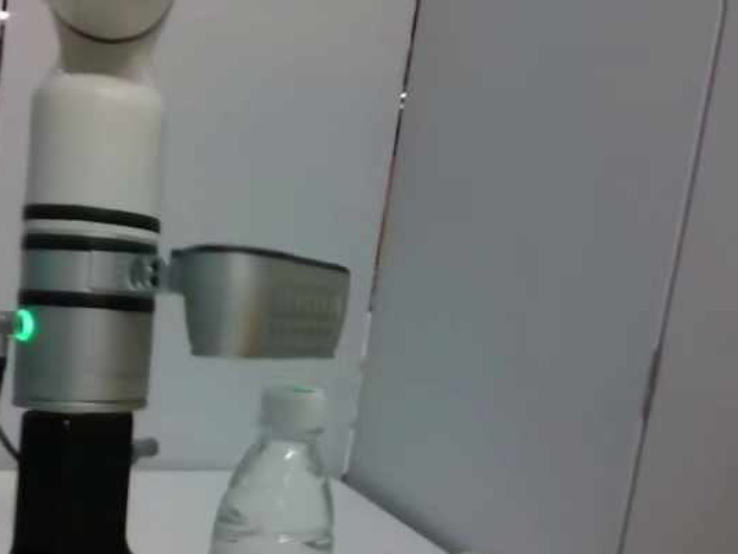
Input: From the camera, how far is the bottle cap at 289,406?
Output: 396 millimeters
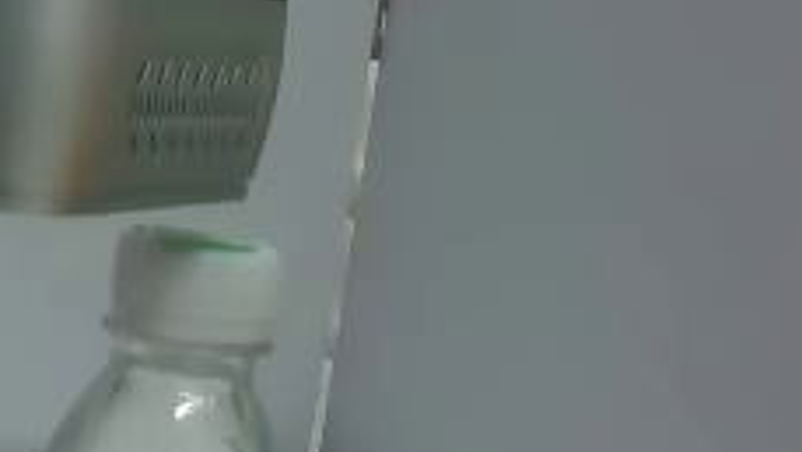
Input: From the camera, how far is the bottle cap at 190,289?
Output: 394 millimeters
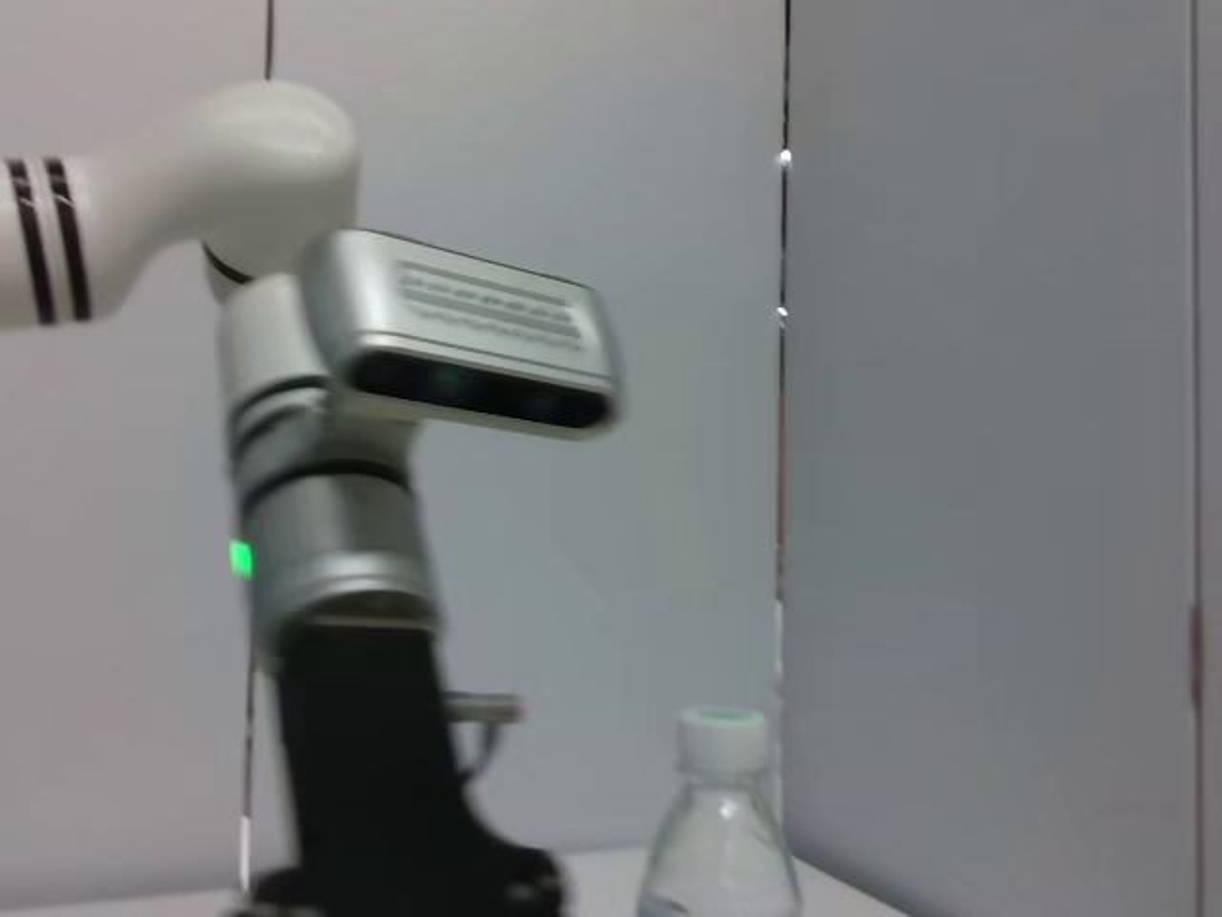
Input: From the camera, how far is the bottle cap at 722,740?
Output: 399 millimeters
